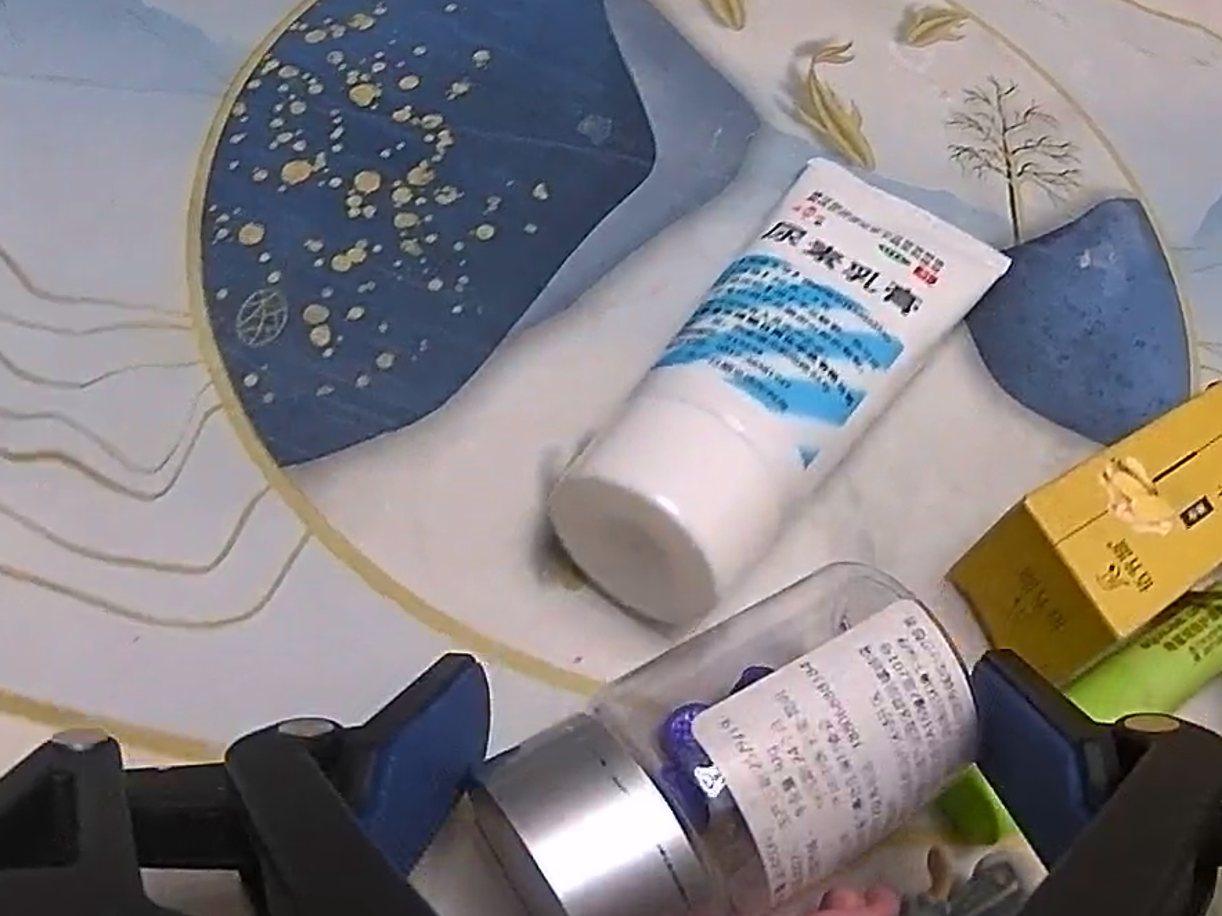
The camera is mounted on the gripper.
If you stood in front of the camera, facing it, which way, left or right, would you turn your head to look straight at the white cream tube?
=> Left
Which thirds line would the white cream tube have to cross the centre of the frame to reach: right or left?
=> Left
